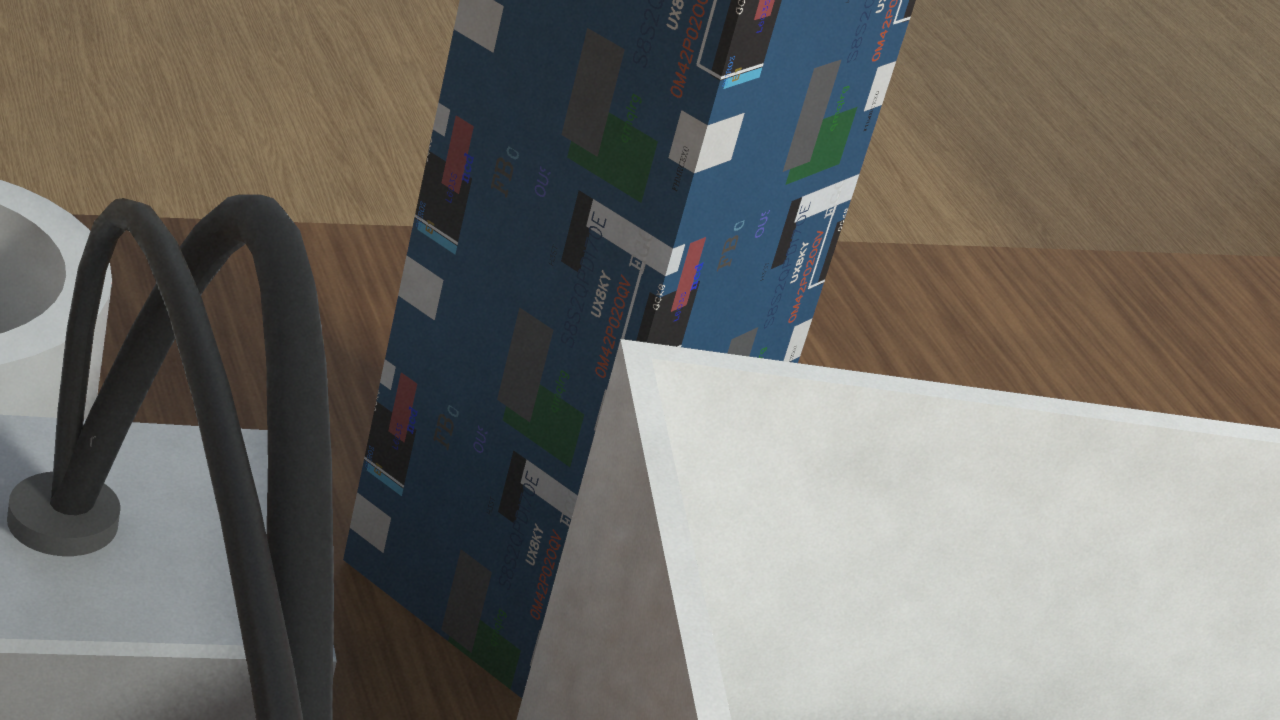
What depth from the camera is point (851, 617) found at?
516 millimetres

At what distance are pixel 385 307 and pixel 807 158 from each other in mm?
220

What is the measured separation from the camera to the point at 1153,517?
510mm

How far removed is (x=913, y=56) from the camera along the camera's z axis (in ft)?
8.410

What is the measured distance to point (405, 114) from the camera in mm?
2141

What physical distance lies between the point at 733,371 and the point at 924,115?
199.6cm

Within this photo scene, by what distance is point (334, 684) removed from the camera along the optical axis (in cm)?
54.1

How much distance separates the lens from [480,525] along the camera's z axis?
54.2cm

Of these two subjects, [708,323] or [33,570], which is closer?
[33,570]

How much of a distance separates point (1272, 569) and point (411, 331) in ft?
0.697

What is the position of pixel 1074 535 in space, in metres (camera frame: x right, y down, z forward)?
(0.100, 0.040, 0.510)

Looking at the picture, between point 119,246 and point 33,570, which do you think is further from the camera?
point 119,246

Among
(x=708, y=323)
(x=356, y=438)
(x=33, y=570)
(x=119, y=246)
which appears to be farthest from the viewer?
(x=119, y=246)

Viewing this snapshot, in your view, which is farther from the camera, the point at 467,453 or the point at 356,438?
the point at 356,438

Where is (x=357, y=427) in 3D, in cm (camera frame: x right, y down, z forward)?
(-8.0, 1.9, 63.3)

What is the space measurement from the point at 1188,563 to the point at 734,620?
0.352 feet

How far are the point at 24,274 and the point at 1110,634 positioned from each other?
301mm

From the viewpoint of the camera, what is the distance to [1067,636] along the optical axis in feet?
1.730

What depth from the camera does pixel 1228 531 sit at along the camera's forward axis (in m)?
0.515

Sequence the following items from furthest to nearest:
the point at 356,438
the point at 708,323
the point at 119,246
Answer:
the point at 119,246, the point at 356,438, the point at 708,323

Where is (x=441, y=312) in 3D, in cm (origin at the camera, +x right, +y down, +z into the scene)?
(-4.7, -1.1, 53.0)

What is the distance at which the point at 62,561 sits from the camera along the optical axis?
47.2 centimetres

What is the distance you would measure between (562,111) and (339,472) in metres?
0.166
